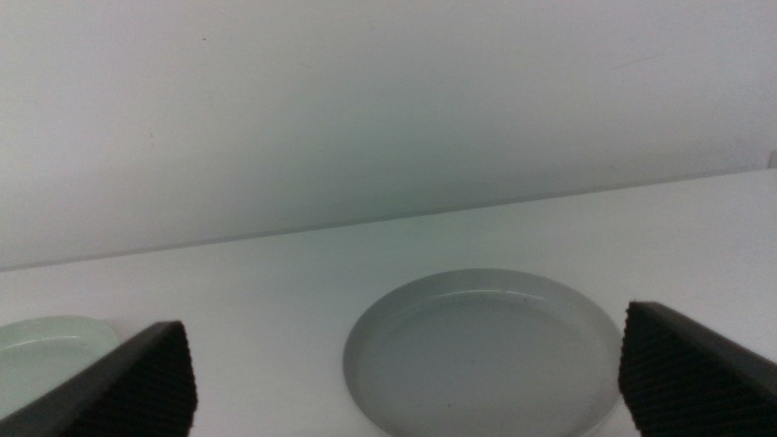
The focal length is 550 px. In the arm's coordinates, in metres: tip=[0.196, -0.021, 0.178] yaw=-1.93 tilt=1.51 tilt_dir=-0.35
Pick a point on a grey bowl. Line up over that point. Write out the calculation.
Grey bowl: pixel (487, 346)
Where the gripper would land: below the image
Error right in the image ≈ 0.050 m
Error up in the image ≈ 0.241 m
Image right, in the arm's axes = (cos(yaw), sin(yaw)) = (cos(-1.93), sin(-1.93)) = (-0.352, -0.936)
Image up, in the arm's axes = (-sin(yaw), cos(yaw)) = (0.936, -0.352)
Move = error right · image right + error up · image up = 0.050 · (-0.352, -0.936) + 0.241 · (0.936, -0.352) = (0.208, -0.132) m
Goal = tip + move = (0.196, -0.021) + (0.208, -0.132) = (0.404, -0.153) m
Length of the move = √(0.208² + (-0.132)²) = 0.246 m
Lined up already (within 0.02 m)? 0.246 ≥ 0.02, so no
